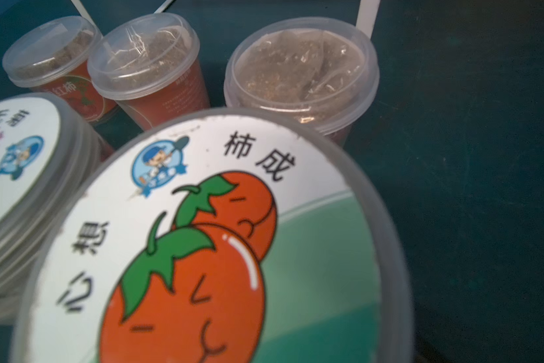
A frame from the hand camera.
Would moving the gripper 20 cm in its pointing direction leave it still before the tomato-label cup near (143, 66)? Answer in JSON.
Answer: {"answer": false}
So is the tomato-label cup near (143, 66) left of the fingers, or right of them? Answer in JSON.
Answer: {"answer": "left"}
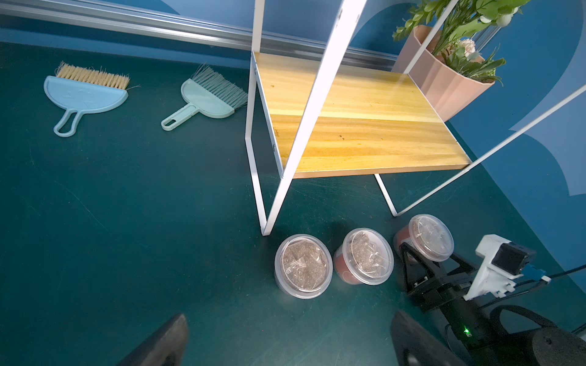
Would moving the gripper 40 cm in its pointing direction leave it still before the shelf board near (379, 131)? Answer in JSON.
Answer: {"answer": false}
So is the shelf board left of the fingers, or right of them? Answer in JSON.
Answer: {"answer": "right"}
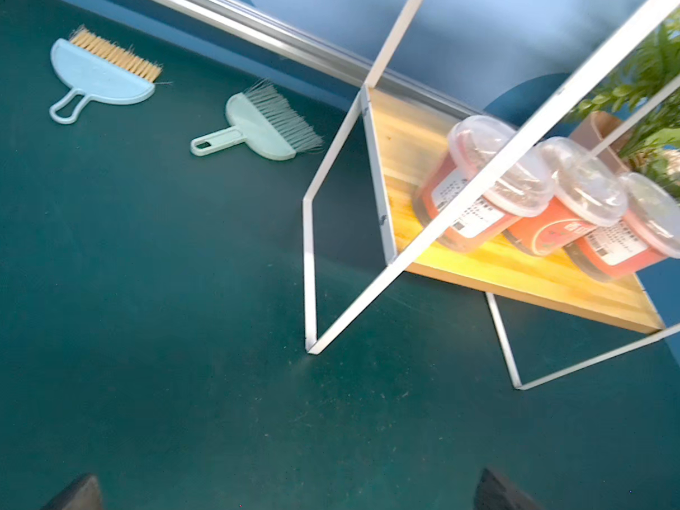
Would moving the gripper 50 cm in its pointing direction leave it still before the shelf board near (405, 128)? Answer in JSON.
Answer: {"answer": false}
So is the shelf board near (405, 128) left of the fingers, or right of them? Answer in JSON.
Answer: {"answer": "right"}
